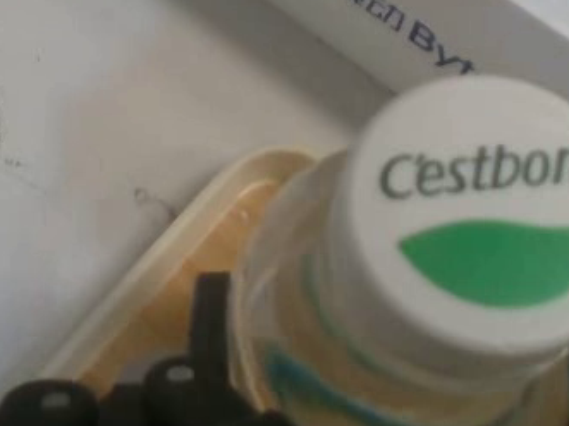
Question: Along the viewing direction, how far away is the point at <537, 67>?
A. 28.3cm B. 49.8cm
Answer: A.

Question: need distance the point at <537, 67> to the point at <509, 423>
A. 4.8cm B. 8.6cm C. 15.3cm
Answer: C.

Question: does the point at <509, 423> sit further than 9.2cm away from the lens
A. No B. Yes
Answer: B.

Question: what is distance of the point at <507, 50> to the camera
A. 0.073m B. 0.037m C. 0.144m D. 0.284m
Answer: D.

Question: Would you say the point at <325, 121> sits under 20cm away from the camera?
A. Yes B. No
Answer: B.

